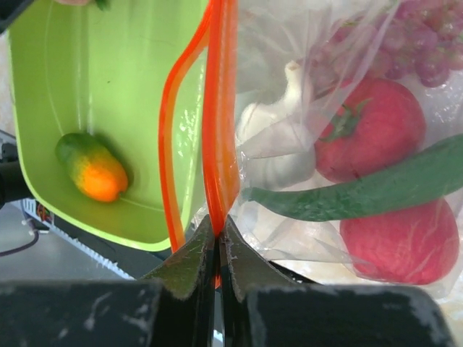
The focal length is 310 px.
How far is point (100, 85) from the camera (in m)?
0.41
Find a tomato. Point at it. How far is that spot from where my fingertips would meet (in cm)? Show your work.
Where the fingertips would meet: pixel (218, 219), depth: about 14.9 cm
Tomato: pixel (372, 135), depth: about 22.8 cm
Ahead = object depth - fingertip depth = 22.8 - 14.9 = 7.9 cm
Right of the fingertips: about 11.0 cm
Down from the fingertips: about -5.0 cm
Total distance = sqrt(ahead^2 + right^2 + down^2) = sqrt(7.9^2 + 11.0^2 + (-5.0)^2) = 14.4 cm
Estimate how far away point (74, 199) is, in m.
0.40
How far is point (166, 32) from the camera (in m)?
0.34
